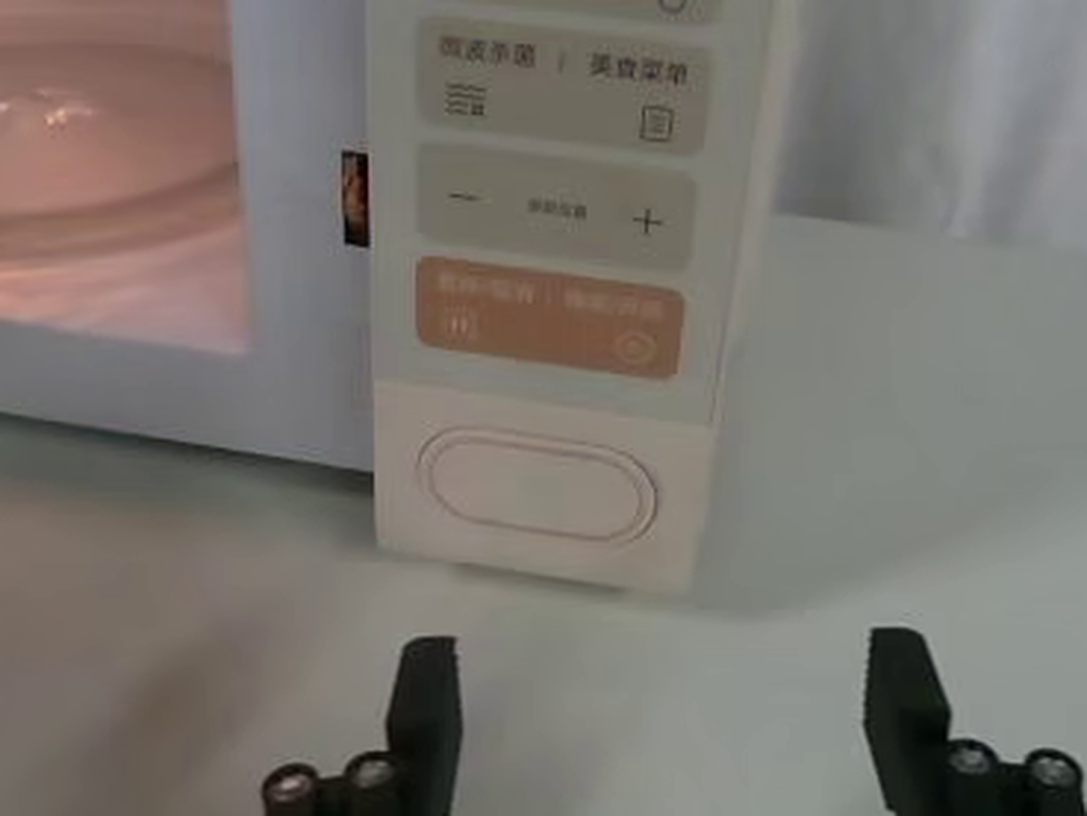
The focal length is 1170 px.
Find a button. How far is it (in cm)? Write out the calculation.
Position in the image: (528, 484)
Opposite edges: (418, 466), (654, 503)
Span in the image = √((654 - 418)² + (503 - 466)²) = 239 px
Real span ≈ 5.7 cm
Distance from the camera = focal length × real span / span in the image = 1170 × 5.7 / 239 = 27.9 cm
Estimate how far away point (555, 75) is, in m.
0.23
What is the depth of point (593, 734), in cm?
26.7
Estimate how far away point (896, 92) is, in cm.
58.4
